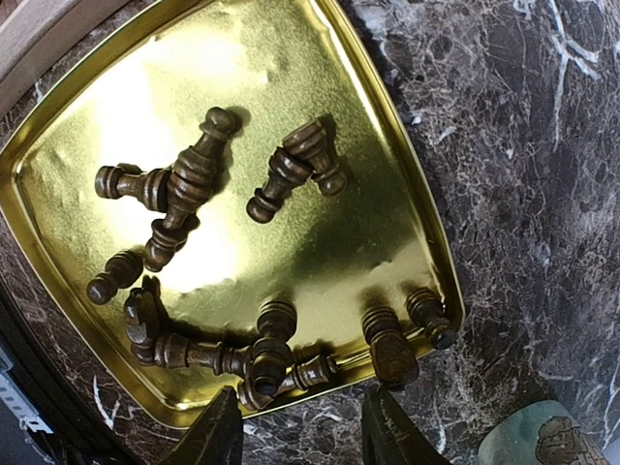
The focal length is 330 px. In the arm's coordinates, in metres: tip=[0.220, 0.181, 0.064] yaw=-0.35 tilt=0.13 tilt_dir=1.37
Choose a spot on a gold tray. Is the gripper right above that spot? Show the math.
Gold tray: at (289, 63)
Where the gripper would land: (304, 314)
Gap right in the image ≈ -0.004 m
Gap up in the image ≈ 0.103 m
Image right, in the arm's axes = (cos(yaw), sin(yaw)) = (cos(-0.35), sin(-0.35)) = (0.939, -0.343)
Image up, in the arm's axes = (-sin(yaw), cos(yaw)) = (0.343, 0.939)
Move = gap right · image right + gap up · image up = -0.004 · (0.939, -0.343) + 0.103 · (0.343, 0.939) = (0.032, 0.098) m
Target = tip + move = (0.220, 0.181) + (0.032, 0.098) = (0.252, 0.279) m
Length of the move = √(0.032² + 0.098²) = 0.103 m
Lined up (within 0.02 m)? 0.103 ≥ 0.02, so no
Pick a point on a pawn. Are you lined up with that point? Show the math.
Pawn: at (123, 268)
Where the gripper would land: (304, 314)
Gap right in the image ≈ -0.078 m
Gap up in the image ≈ 0.025 m
Image right, in the arm's axes = (cos(yaw), sin(yaw)) = (cos(-0.35), sin(-0.35)) = (0.939, -0.343)
Image up, in the arm's axes = (-sin(yaw), cos(yaw)) = (0.343, 0.939)
Move = gap right · image right + gap up · image up = -0.078 · (0.939, -0.343) + 0.025 · (0.343, 0.939) = (-0.065, 0.050) m
Target = tip + move = (0.220, 0.181) + (-0.065, 0.050) = (0.155, 0.231) m
Length of the move = √((-0.065)² + 0.050²) = 0.082 m
Lined up (within 0.02 m)? 0.082 ≥ 0.02, so no
